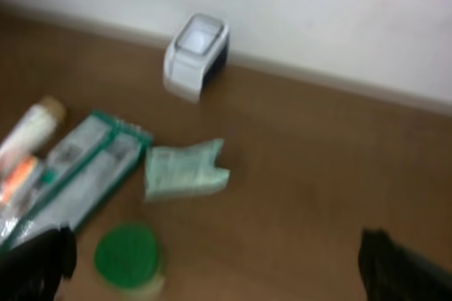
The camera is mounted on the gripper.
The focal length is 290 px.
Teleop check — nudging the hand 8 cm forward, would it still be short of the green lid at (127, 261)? yes
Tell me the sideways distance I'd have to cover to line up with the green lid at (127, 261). 8.5 cm to the left
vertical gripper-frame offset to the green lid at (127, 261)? 16.6 cm down
